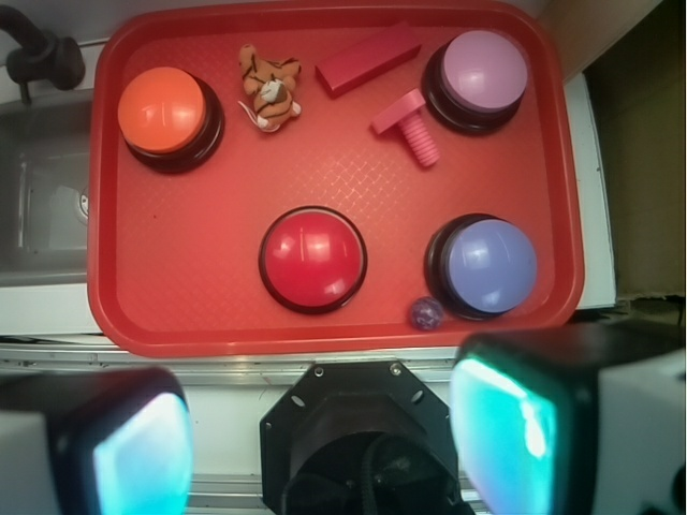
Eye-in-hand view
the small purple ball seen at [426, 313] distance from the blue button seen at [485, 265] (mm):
59
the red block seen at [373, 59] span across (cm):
3.3
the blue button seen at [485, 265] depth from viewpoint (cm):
26.7
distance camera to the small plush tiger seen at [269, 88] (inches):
10.6
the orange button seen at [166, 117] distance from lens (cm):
26.8
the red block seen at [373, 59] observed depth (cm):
29.4
